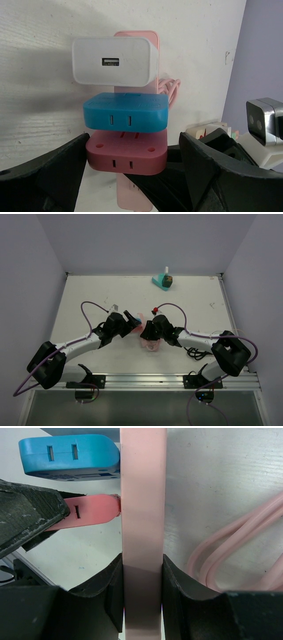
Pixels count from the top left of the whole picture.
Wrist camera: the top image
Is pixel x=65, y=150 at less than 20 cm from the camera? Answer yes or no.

yes

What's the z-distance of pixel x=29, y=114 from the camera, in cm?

16.8 cm from the camera.

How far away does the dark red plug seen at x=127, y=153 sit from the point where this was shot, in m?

It's about 0.121 m away.

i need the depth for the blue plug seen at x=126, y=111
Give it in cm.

About 11.6 cm from the camera.

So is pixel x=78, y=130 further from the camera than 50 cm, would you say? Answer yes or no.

no

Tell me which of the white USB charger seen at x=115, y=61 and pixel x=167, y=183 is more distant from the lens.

Pixel x=167, y=183 is more distant.

